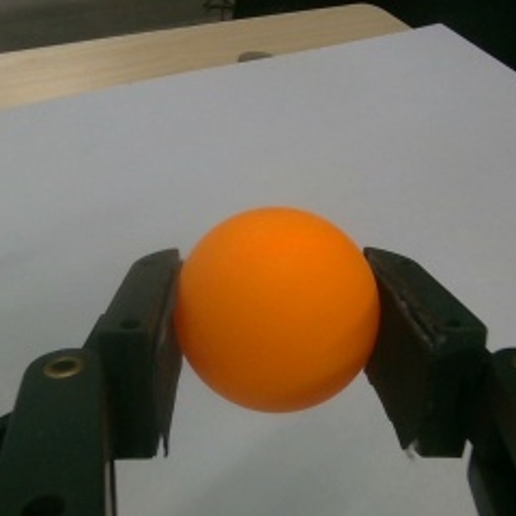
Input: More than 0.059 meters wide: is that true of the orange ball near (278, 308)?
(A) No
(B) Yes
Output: A
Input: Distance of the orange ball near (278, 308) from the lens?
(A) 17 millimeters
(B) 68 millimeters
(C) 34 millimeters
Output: B
